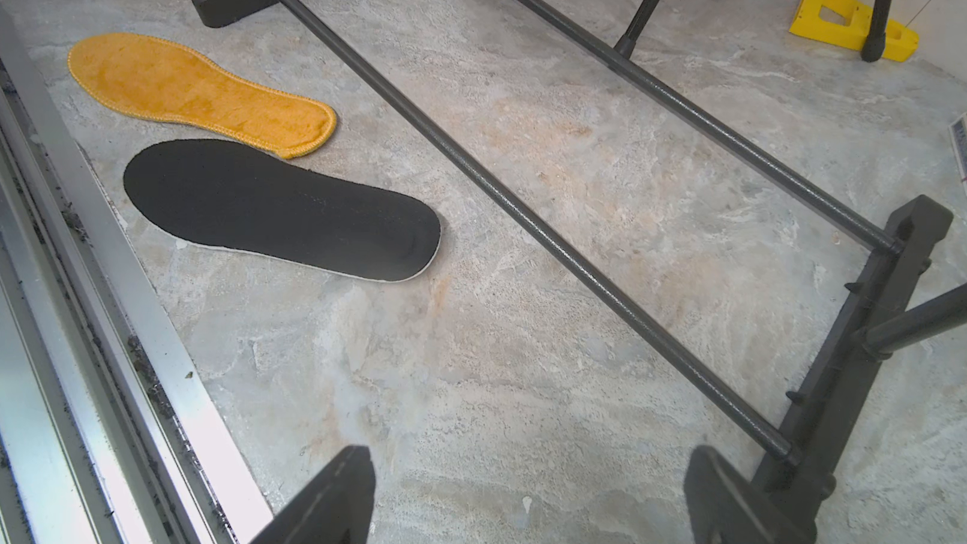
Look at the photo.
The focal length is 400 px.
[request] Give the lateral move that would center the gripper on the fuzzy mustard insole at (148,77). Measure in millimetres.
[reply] left 322 millimetres
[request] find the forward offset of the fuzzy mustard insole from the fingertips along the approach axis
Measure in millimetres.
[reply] 294 millimetres
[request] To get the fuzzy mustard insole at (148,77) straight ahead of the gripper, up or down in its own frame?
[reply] up
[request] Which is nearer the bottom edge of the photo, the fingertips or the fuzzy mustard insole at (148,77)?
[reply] the fingertips
